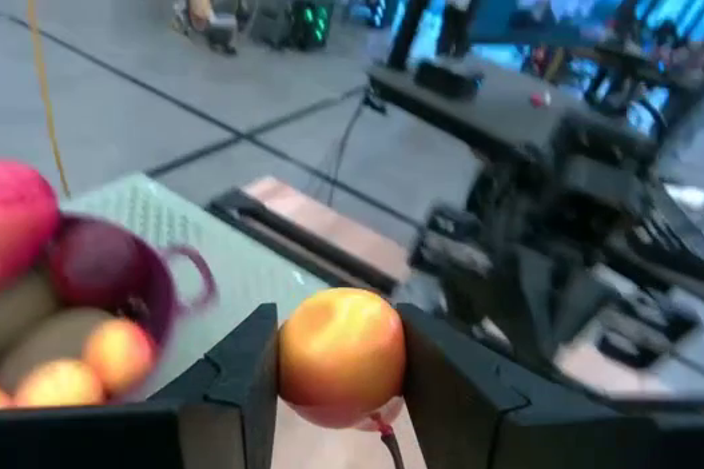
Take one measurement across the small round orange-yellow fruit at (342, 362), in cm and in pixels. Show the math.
Actual size ≈ 2.9 cm
Edges: (342, 289), (342, 426)
Size in pixels = 426 - 289 = 137 px
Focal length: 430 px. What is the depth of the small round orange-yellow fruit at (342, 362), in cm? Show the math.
Distance from the camera = focal length × actual size / size in pixels = 430 × 2.9 / 137 = 9.1 cm
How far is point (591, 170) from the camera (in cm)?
28.8
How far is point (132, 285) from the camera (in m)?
0.232
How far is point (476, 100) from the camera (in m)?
0.941
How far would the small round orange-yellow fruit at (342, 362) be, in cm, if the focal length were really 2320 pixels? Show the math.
Distance from the camera = focal length × actual size / size in pixels = 2320 × 2.9 / 137 = 49.1 cm
